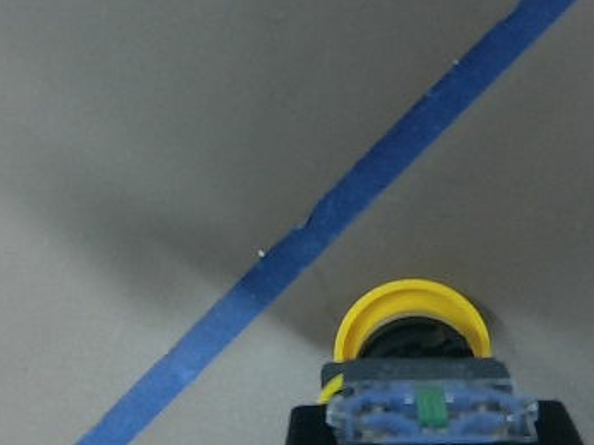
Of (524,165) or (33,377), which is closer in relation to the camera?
(524,165)

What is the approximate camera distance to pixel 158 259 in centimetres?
21.8

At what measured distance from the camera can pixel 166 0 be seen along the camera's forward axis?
8.05 inches

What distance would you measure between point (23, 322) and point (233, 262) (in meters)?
0.06

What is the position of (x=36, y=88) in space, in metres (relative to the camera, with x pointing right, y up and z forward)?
(-0.068, 0.035, 0.212)

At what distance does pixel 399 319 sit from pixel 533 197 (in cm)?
4.9

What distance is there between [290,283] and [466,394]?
2.92 inches

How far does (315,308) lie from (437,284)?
0.04 m

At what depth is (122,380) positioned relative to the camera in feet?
0.74

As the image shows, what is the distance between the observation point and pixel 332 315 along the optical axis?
0.714 feet

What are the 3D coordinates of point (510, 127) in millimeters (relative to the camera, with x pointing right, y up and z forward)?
(56, 25, 204)

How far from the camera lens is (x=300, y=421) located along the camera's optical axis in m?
0.15

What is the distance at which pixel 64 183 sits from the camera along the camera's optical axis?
8.51 inches

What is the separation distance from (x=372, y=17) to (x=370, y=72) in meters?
0.01

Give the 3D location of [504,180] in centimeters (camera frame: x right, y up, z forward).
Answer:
(5.5, 1.1, 20.7)

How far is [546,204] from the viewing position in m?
0.21

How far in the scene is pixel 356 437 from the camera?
0.14 m

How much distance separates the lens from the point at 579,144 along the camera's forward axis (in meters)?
0.20

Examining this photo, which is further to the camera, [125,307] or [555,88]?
[125,307]
